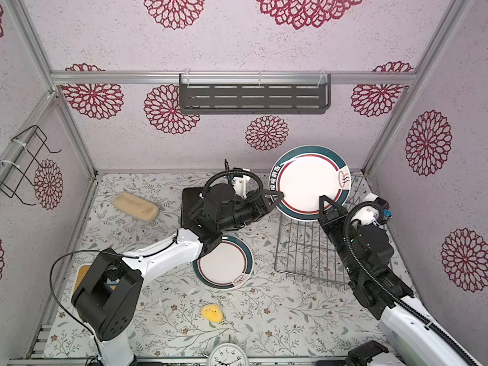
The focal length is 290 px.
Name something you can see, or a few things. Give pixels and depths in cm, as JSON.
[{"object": "yellow small piece", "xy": [212, 313], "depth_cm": 84.1}, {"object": "tan sponge block", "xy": [129, 204], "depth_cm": 107.6}]
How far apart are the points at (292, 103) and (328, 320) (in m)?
0.680
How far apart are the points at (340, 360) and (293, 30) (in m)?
0.935
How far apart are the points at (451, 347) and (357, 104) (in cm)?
83.4
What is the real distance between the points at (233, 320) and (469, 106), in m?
0.879
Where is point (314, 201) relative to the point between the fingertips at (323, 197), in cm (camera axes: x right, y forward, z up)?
-2.3, -0.6, -1.1
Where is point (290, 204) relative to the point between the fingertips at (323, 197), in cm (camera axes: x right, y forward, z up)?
-8.0, 1.4, -1.9
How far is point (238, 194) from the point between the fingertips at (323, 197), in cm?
21.5
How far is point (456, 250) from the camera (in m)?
0.830
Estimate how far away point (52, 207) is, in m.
0.991
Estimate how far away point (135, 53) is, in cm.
89.4
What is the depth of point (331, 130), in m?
1.131
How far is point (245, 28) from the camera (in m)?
0.844
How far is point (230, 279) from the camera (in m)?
0.921
